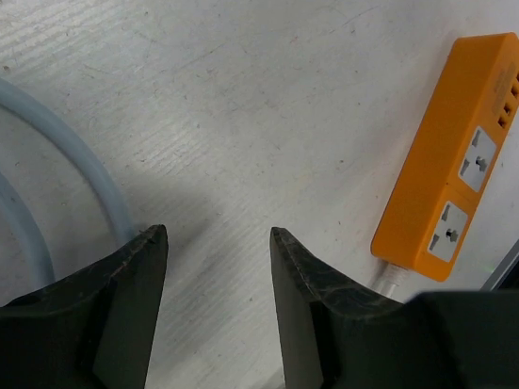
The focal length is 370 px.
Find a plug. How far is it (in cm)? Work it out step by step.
Pixel: (484, 81)
Endpoints: (406, 267), (503, 34)
Span in the image = sqrt((503 - 406)^2 + (267 - 34)^2) = 252 px
Actual span: about 15.3 cm
Distance from the camera = focal length * actual span / span in the image = 370 * 15.3 / 252 = 22.5 cm
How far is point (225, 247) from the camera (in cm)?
18.0
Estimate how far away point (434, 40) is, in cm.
23.2
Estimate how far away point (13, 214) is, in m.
0.128
